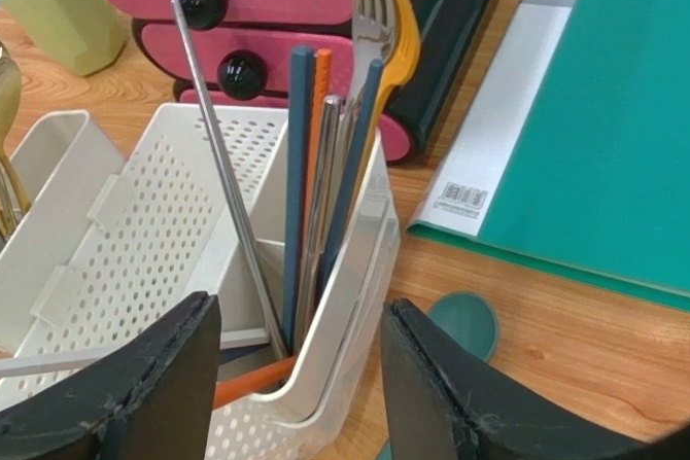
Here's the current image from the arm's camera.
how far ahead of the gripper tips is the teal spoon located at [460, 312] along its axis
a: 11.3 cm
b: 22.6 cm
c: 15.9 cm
a
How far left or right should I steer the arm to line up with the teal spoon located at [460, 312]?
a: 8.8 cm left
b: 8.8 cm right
b
